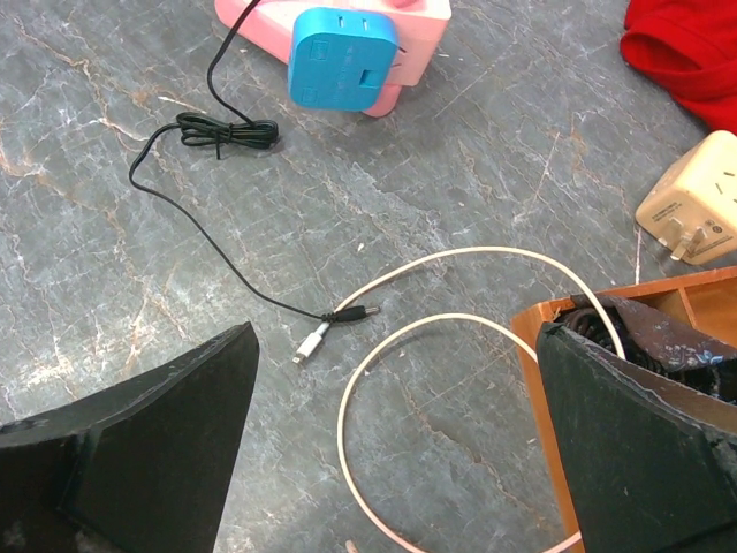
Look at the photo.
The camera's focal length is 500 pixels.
With the camera turned upside down around its lens axis, which side of the pink plastic socket block at (423, 31) would the adapter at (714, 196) be on, right or left?
Left.
To put the adapter on the opposite side of the pink plastic socket block at (423, 31) in the camera's view, should it be moved right or left?
Left.
